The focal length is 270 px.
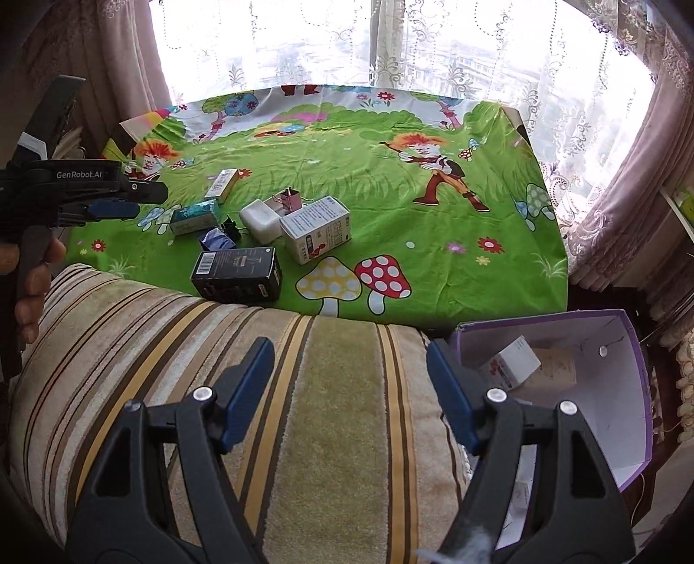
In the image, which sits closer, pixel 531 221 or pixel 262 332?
pixel 262 332

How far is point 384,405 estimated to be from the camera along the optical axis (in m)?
0.136

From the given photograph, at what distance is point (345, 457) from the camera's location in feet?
0.338

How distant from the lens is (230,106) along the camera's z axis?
59.1 centimetres

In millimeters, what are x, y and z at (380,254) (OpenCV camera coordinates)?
(32, -17, 297)

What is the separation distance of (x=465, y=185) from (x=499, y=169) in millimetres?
75

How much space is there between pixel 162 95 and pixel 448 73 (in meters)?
0.806

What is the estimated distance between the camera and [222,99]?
590mm

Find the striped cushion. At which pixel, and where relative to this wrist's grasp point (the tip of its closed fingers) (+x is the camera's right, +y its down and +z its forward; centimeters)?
(303, 390), offset (-2.7, 3.0, 0.5)

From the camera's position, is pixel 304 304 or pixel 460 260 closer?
pixel 304 304

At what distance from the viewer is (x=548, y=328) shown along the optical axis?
246 millimetres

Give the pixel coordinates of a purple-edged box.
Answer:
[624, 360]

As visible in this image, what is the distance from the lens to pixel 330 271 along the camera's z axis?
280mm

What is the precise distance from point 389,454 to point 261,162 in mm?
469

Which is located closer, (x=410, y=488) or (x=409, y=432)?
(x=410, y=488)

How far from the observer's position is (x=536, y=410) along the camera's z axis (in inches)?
2.52

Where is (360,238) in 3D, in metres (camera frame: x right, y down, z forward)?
(0.011, -0.036, 0.309)

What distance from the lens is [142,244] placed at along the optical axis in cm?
30.8

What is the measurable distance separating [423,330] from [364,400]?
0.436 feet
